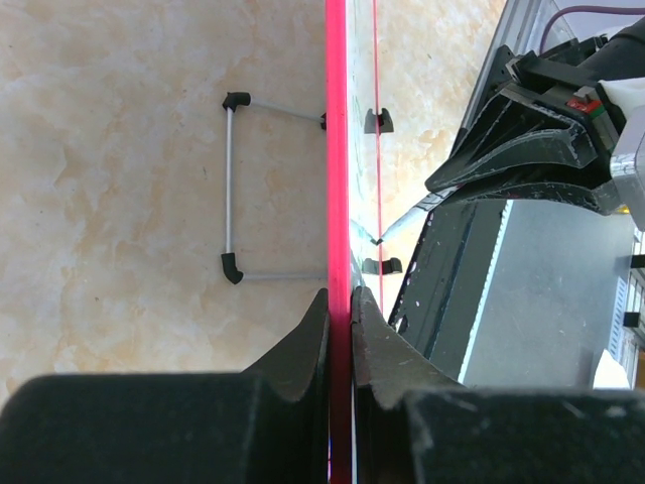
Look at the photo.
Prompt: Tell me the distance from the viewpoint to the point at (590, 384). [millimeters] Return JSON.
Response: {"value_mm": 666}

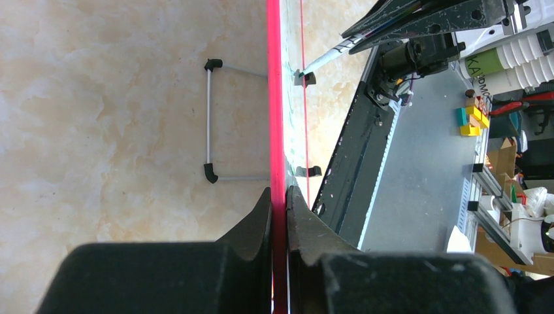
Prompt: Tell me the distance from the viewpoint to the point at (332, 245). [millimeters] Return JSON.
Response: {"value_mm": 79}

